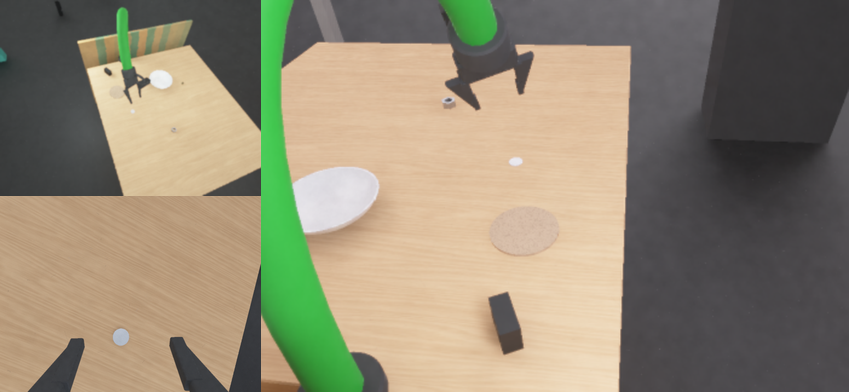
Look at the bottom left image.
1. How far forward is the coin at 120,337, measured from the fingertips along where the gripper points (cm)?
9.7 centimetres
